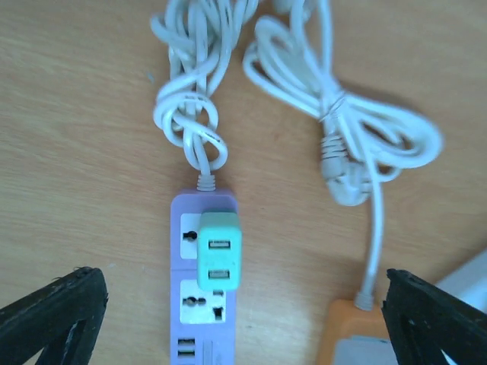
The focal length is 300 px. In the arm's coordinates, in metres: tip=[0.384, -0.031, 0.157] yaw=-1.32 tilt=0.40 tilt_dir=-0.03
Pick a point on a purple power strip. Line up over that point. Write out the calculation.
Purple power strip: at (211, 341)
Where the gripper would land: (228, 229)
Offset right in the picture ~ -0.009 m
Offset up in the picture ~ -0.097 m
Picture right, in the arm's axes = (cos(yaw), sin(yaw)) = (cos(-1.32), sin(-1.32)) = (0.248, -0.969)
Picture up, in the arm's axes = (-sin(yaw), cos(yaw)) = (0.969, 0.248)
Move = offset right * picture right + offset up * picture up = -0.009 * (0.248, -0.969) + (-0.097) * (0.969, 0.248) = (-0.096, -0.015) m
Goal = tip + move = (0.384, -0.031) + (-0.096, -0.015) = (0.288, -0.046) m
Length of the move = sqrt((-0.096)**2 + (-0.015)**2) = 0.097 m
Lined up before moving (within 0.02 m)? 0.097 >= 0.02, so no
